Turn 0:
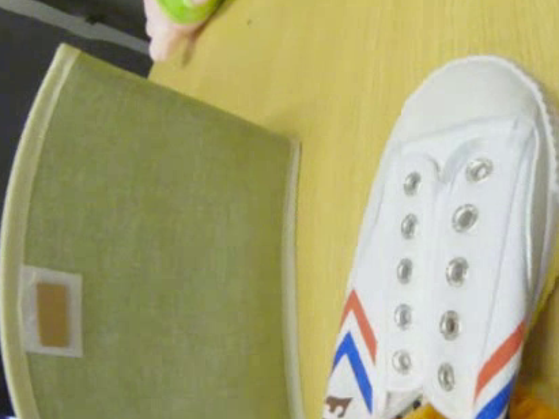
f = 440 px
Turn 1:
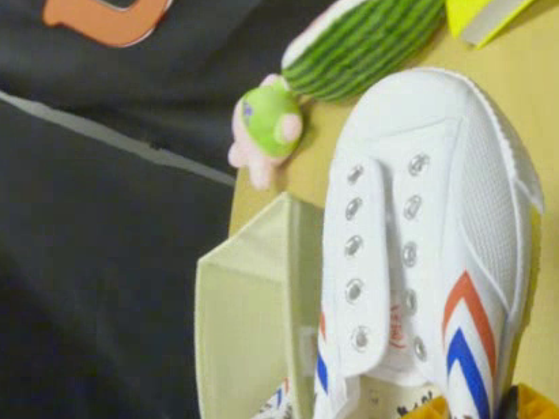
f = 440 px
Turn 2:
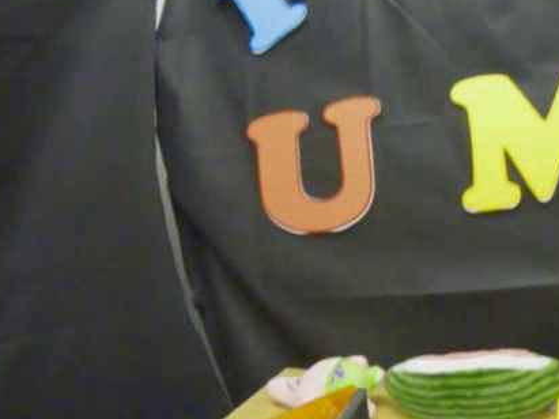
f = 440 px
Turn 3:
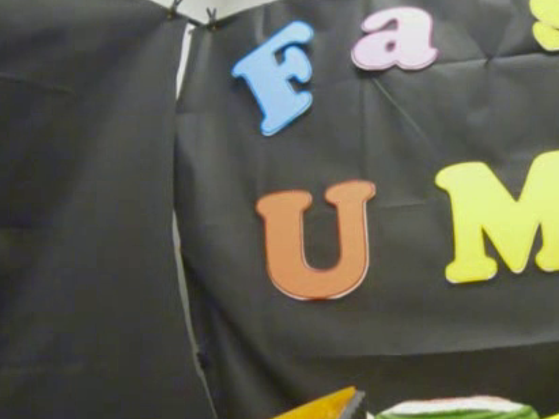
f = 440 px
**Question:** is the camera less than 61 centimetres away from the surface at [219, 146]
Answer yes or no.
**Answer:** No

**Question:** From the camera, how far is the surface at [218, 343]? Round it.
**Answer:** Looks like 116 centimetres.

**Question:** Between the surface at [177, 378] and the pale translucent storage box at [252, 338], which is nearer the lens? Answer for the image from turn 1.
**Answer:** The pale translucent storage box at [252, 338] is in front.

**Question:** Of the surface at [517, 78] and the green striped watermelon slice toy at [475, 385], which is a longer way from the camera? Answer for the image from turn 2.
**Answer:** Farther: the surface at [517, 78]

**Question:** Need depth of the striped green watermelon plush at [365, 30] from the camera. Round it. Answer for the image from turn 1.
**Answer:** The striped green watermelon plush at [365, 30] sits about 52 centimetres away.

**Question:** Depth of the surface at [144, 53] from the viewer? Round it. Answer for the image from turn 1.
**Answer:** That's 88 centimetres.

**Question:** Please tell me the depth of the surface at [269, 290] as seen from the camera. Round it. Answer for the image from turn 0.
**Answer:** That's 26 centimetres.

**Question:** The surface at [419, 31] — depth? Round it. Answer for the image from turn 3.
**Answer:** 99 centimetres.

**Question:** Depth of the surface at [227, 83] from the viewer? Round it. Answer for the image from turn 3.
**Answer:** Roughly 128 centimetres from the viewpoint.

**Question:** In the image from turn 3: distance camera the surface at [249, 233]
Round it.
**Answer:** Roughly 114 centimetres.

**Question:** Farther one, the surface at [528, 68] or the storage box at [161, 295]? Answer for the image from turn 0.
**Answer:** the storage box at [161, 295]

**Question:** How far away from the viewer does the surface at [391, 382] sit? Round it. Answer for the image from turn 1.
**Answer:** Looks like 14 centimetres.

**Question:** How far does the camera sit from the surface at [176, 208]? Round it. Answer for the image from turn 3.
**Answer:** 123 centimetres from the camera.

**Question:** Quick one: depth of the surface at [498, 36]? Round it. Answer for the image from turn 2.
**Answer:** 70 centimetres or so.

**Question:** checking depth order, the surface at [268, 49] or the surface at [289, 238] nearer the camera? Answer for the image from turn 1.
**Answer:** Closer: the surface at [289, 238]

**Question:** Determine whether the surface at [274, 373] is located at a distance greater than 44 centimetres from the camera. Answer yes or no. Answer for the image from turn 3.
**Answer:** Yes

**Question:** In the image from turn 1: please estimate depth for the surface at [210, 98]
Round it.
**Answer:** Its depth is about 99 centimetres.

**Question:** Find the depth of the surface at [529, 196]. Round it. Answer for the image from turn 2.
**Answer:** The surface at [529, 196] sits about 70 centimetres away.

